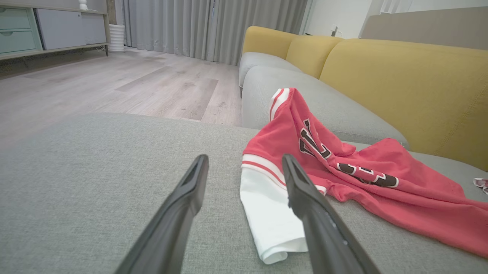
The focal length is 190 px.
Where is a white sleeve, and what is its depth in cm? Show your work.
Position in the image: (275, 225)
Endpoints: (258, 171), (286, 257)
Apparent span = sqrt((286 - 258)^2 + (257 - 171)^2) = 90 px
Real span: about 8.9 cm
Depth = focal length * real span / apparent span = 190 * 8.9 / 90 = 18.8 cm
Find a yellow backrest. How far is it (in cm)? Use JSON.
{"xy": [417, 83], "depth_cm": 69.1}
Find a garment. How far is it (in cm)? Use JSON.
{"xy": [376, 176], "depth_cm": 24.2}
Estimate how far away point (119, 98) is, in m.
1.29
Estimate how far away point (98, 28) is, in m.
2.05
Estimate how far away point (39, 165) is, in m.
0.21
